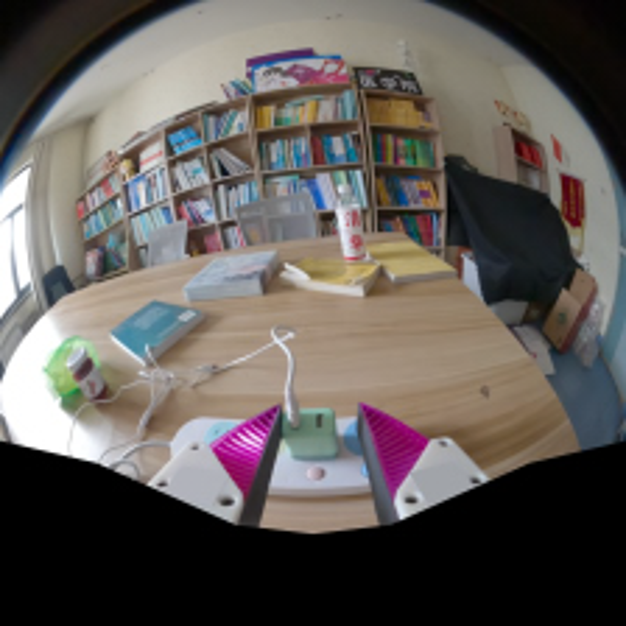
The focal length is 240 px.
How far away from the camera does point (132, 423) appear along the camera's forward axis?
246 millimetres

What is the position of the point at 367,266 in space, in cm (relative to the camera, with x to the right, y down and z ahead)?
(12.6, -10.7, 55.4)

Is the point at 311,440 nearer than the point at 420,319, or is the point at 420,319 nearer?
the point at 311,440

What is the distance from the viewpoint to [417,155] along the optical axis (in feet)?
4.806

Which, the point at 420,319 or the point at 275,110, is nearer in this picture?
the point at 420,319

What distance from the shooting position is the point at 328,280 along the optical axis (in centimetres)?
51.6

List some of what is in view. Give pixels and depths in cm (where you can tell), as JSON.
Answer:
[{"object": "white cable", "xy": [219, 370]}, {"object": "can", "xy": [350, 236], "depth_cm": 57.0}, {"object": "dark chair", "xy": [504, 238], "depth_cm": 123.4}, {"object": "yellow book", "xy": [336, 278], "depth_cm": 51.9}, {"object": "wooden table", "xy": [392, 350], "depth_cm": 33.7}, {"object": "teal book", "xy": [152, 328], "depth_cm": 43.7}]

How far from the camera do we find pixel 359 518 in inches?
5.82

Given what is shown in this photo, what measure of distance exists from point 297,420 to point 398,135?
6.769 ft

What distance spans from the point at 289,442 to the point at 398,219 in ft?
6.290

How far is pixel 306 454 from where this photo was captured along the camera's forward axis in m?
0.175

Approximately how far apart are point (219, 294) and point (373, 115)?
1.777 metres

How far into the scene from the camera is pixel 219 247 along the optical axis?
189.8cm

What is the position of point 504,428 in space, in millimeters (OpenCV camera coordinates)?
(215, 131, 183)

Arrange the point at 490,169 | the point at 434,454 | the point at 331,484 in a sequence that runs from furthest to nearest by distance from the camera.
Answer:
the point at 490,169 > the point at 331,484 > the point at 434,454

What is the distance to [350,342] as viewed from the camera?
365 mm

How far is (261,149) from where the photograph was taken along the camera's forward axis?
1507mm

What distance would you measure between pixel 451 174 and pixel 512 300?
1.049 m
